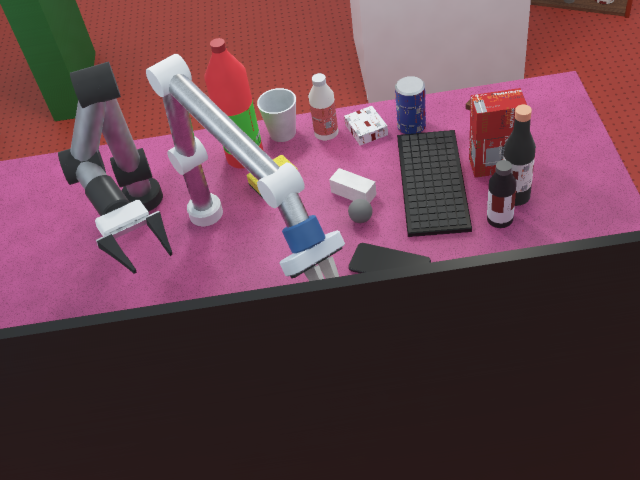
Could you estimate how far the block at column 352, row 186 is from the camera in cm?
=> 174
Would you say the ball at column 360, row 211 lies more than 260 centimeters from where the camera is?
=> No
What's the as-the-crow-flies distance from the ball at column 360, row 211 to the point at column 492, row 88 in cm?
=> 52
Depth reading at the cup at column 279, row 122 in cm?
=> 186
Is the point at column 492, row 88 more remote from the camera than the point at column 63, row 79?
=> No
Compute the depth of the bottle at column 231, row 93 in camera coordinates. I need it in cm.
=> 171
